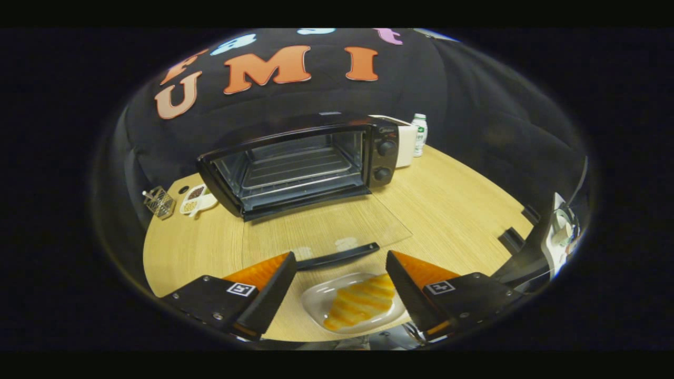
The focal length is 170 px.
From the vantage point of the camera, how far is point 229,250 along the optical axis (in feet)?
1.008

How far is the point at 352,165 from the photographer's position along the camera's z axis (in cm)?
37.9

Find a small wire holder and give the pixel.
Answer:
[159, 201]

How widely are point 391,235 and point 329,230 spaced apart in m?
0.124

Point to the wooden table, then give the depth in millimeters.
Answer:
[453,210], 350 millimeters

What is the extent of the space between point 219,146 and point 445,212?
19.82 inches

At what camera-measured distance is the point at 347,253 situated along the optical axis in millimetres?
261

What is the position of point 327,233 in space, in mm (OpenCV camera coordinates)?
(-27, 85, 336)

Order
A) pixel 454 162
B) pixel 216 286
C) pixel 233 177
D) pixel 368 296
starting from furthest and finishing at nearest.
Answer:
pixel 454 162
pixel 233 177
pixel 368 296
pixel 216 286

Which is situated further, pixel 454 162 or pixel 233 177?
pixel 454 162

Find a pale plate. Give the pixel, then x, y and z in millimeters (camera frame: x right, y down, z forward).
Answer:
[321, 300], at (-30, 187, 223)

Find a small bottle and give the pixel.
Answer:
(419,134)

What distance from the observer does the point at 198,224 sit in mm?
368

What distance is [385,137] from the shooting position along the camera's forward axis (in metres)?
0.299

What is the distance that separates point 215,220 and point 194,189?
0.281 metres

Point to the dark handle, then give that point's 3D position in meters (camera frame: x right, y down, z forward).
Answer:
(337, 257), at (-0.005, 0.109, 0.254)

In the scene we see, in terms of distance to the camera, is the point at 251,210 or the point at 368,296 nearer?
the point at 368,296

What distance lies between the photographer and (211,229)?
0.353 metres

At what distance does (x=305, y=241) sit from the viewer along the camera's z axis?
1.061 feet

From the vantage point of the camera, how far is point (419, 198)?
391 millimetres

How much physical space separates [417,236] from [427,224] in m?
0.044

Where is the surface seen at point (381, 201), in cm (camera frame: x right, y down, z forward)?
(9.4, 1.4, 39.1)

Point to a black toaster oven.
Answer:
(300, 160)
